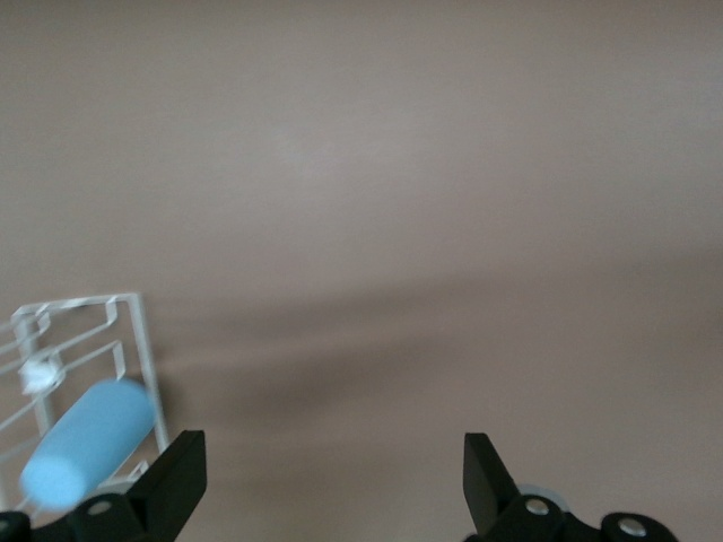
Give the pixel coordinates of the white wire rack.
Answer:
(128, 329)

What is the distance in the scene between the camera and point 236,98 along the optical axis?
487mm

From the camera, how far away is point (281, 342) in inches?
20.73

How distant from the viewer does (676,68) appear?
0.513 m

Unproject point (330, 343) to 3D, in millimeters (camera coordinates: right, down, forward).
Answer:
(-42, 82, 531)

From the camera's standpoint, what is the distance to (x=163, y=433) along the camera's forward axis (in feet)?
1.736

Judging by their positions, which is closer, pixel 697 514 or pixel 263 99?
pixel 263 99

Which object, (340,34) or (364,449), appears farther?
(364,449)

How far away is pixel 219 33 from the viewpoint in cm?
47.7

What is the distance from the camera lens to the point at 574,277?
53.9cm

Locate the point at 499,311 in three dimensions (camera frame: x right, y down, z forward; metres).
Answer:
(0.166, 0.043, 0.539)

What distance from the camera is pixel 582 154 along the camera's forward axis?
52.0 centimetres

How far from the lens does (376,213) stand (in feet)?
1.685

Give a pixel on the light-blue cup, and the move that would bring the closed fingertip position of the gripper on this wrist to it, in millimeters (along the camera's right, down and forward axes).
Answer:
(88,454), offset (-239, 99, 228)

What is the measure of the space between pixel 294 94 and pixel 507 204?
0.279 metres

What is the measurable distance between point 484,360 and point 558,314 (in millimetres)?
110

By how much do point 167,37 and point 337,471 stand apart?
54.5cm

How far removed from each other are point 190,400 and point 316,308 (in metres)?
0.191

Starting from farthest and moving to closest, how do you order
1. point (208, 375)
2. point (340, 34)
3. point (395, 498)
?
1. point (395, 498)
2. point (208, 375)
3. point (340, 34)
